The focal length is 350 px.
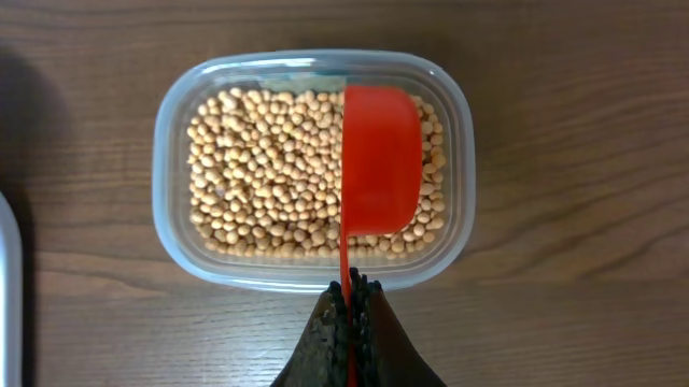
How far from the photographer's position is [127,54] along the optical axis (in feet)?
0.835

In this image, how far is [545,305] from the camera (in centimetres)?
23.2

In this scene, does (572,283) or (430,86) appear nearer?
(430,86)

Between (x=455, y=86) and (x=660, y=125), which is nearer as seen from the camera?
(x=455, y=86)

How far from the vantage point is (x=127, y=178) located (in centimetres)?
25.0

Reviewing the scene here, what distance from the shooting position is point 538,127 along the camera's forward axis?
0.784 ft

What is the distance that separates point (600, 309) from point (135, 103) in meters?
0.353

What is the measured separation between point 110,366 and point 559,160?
0.345 metres

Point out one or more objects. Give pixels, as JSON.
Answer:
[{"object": "red scoop", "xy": [379, 161]}]

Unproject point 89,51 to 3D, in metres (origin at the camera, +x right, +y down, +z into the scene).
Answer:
(-0.186, -0.104, 0.256)

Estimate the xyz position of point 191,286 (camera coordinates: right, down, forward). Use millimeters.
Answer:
(-106, 67, 245)

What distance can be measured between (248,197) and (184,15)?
0.159 meters

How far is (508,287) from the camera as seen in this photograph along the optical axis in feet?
0.768

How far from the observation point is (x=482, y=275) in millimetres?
235

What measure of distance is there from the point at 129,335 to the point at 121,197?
99 mm

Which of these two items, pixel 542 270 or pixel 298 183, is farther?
pixel 542 270

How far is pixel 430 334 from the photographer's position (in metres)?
0.235

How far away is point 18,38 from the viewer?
25.9 centimetres
